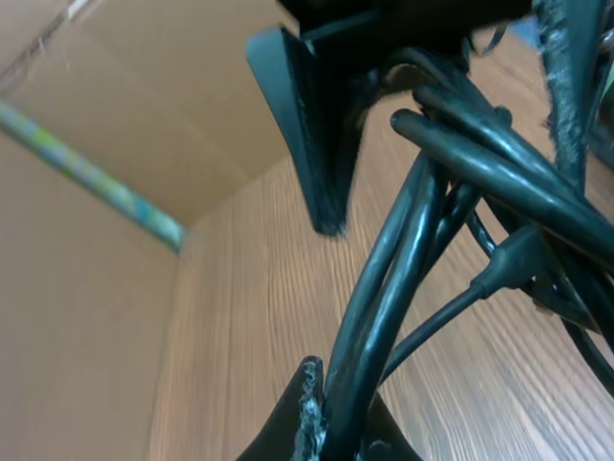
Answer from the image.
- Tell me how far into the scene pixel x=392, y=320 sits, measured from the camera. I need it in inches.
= 3.1
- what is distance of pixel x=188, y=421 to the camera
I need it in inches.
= 25.4
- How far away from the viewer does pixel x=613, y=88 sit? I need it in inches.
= 11.9
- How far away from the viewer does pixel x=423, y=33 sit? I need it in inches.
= 5.9
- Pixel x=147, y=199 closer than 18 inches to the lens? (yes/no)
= No.
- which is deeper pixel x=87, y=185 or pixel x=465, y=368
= pixel x=87, y=185
